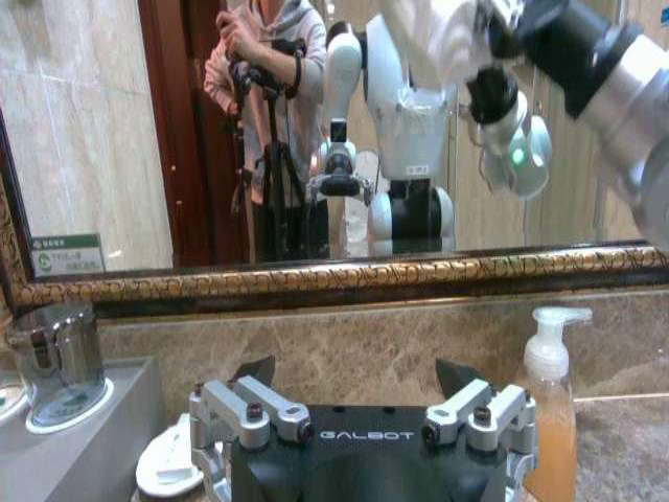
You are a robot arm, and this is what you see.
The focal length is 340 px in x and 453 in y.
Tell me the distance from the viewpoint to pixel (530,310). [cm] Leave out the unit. 41
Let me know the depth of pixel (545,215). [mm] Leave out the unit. 2259
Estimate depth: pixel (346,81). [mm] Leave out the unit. 877
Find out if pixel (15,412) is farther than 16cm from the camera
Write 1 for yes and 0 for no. 1
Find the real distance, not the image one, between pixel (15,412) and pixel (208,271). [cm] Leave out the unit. 22
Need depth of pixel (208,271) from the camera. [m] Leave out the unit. 0.40
